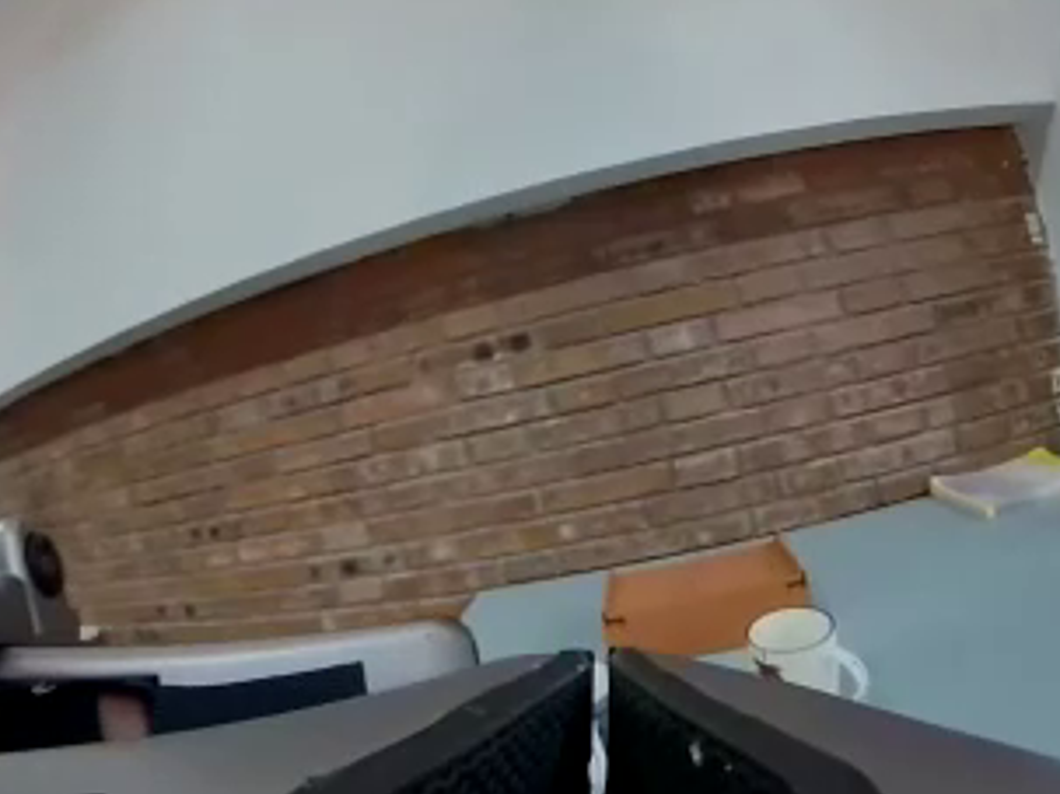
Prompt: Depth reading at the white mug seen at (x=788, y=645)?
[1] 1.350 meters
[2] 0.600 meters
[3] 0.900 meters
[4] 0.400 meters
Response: 4

